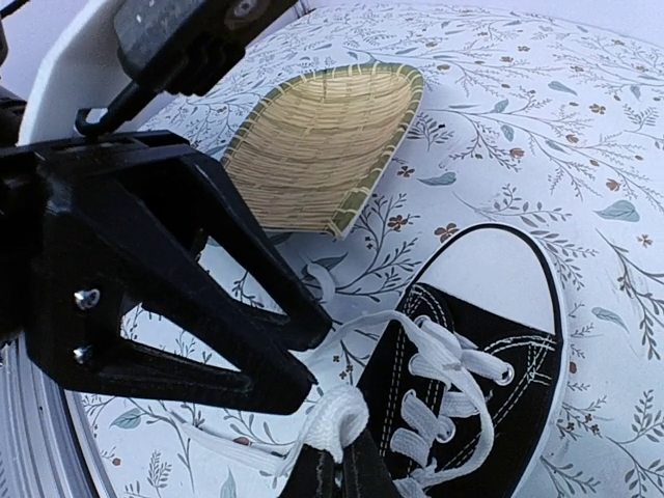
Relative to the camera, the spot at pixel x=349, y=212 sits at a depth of 20 centimetres.
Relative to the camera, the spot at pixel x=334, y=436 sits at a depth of 8 centimetres.
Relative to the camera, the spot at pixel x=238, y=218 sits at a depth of 11 centimetres.
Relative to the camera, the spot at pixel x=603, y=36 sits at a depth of 31 centimetres.
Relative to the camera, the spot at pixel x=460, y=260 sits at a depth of 16 centimetres.
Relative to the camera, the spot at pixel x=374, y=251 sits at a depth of 22 centimetres.
